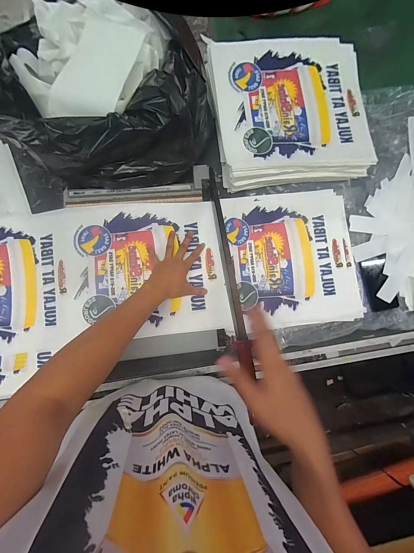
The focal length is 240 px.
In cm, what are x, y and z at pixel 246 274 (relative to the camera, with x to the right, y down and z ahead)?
(10.2, -0.6, 63.6)

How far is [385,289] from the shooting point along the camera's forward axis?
675 millimetres

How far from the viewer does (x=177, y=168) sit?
569mm

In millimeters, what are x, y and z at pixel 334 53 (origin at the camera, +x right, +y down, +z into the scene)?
(346, -607, 662)

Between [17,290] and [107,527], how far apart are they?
563mm

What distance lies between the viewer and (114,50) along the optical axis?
44.6 cm

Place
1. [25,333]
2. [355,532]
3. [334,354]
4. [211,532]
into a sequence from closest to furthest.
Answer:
[211,532] < [355,532] < [25,333] < [334,354]

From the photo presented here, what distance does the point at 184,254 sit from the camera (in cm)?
57.7

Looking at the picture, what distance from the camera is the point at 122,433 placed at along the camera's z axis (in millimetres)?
319

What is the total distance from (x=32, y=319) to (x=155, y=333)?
0.975 ft

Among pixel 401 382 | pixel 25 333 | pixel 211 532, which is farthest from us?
pixel 401 382

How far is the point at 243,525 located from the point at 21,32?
0.933 meters

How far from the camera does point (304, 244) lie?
662 millimetres

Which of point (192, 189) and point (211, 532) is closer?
point (211, 532)

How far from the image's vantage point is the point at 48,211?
0.607 m

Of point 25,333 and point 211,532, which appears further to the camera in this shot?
point 25,333

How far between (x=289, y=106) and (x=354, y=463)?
1.888 m

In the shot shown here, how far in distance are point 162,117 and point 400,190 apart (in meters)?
0.709

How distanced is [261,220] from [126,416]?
53.7 centimetres

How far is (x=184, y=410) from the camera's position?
1.244ft

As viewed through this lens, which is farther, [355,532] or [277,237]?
[277,237]

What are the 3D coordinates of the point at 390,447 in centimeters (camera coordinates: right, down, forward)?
(100.3, 93.2, 132.9)

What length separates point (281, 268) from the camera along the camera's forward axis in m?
0.650
